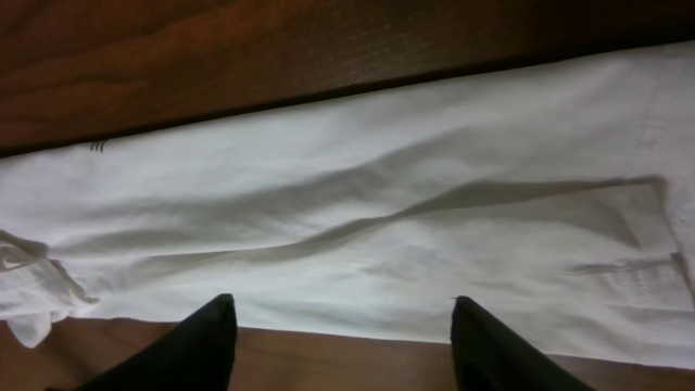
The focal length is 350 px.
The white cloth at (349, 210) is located 98 millimetres from the end effector's fingertips.
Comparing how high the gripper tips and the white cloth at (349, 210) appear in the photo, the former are lower.
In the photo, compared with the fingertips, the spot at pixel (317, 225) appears higher.
